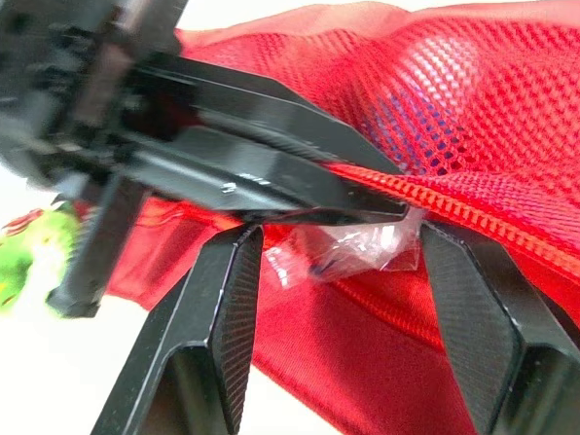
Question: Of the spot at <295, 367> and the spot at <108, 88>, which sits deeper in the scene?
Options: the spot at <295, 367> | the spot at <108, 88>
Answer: the spot at <295, 367>

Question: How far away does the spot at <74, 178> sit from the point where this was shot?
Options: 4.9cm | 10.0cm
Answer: 10.0cm

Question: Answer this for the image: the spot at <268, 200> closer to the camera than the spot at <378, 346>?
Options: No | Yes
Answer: Yes

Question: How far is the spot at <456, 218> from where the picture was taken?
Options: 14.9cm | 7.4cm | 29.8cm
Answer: 7.4cm

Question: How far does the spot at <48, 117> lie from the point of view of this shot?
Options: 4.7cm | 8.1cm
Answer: 8.1cm

